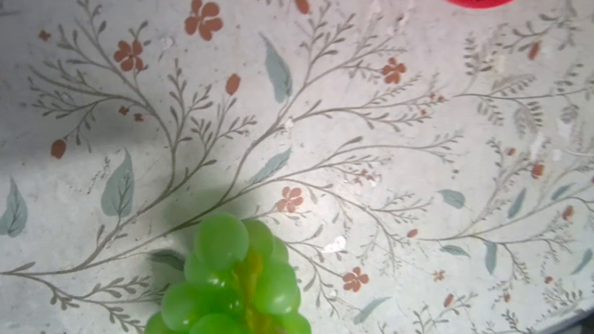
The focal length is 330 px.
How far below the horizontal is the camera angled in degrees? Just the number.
64

